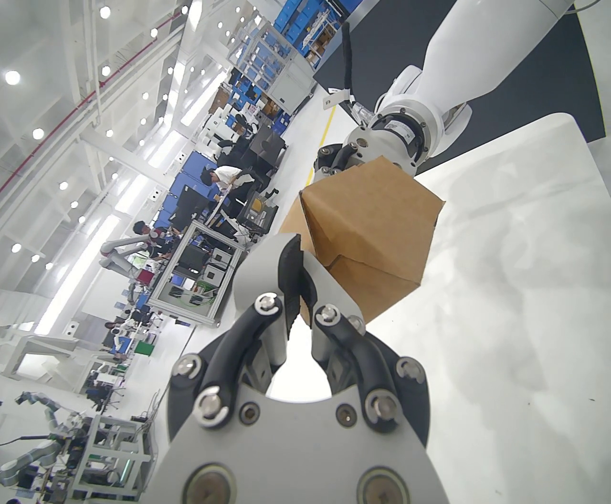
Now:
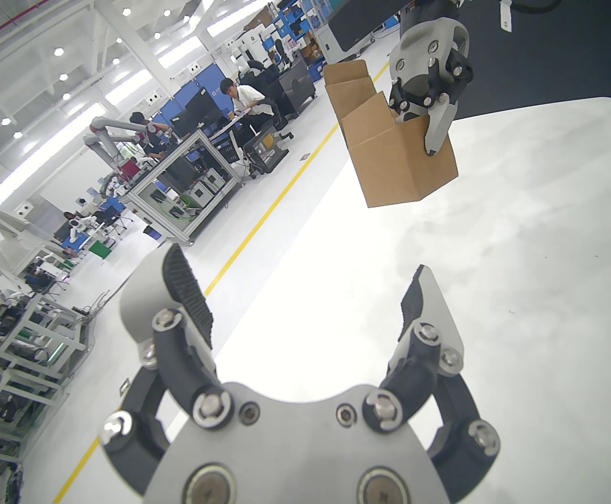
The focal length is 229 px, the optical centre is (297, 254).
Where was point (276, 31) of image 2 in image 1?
[232, 108]
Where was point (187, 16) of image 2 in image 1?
[161, 117]
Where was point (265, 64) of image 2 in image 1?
[233, 139]
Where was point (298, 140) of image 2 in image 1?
[283, 193]
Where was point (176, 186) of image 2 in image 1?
[190, 275]
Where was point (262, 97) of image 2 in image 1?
[239, 170]
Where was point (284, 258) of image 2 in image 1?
[274, 385]
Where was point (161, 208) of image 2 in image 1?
[181, 302]
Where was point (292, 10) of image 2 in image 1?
[243, 81]
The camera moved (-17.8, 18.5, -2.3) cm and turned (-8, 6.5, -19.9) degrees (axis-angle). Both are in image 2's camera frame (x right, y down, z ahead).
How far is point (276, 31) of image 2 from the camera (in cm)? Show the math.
Same point in image 1: (232, 108)
Lens distortion: too large to triangulate
Depth ~ 361.3 cm
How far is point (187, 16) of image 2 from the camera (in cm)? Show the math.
Same point in image 1: (161, 117)
Lens distortion: too large to triangulate
Depth ~ 603.1 cm
